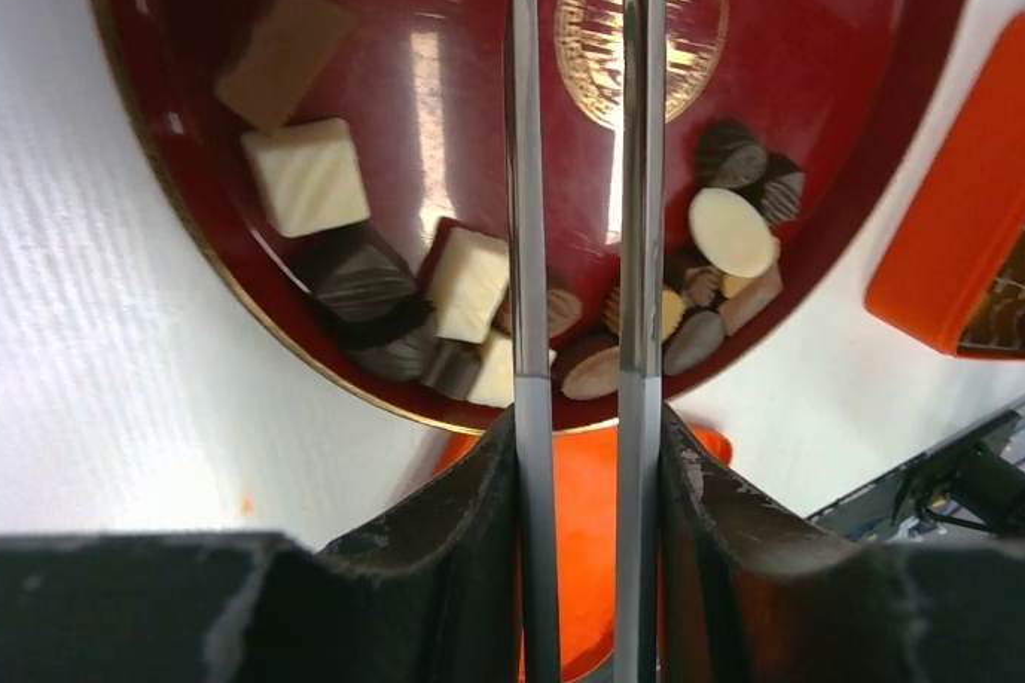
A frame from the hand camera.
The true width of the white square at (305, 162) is 2.5 cm.
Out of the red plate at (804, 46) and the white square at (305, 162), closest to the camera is the white square.
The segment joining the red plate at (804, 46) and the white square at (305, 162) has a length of 19.8 cm.
